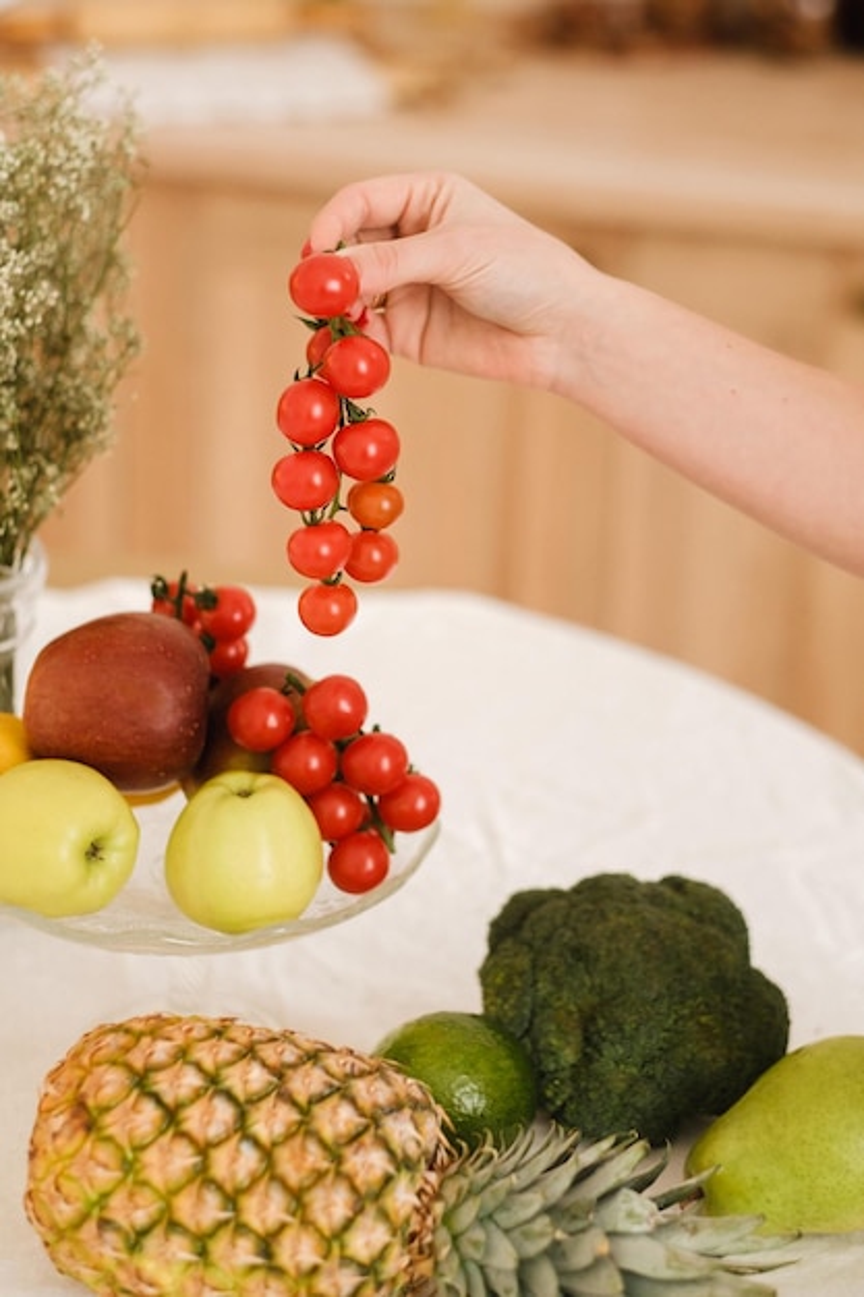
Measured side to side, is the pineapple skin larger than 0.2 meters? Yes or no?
No.
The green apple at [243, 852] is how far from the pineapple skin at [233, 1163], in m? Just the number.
0.17
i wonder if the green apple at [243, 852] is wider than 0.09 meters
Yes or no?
No.
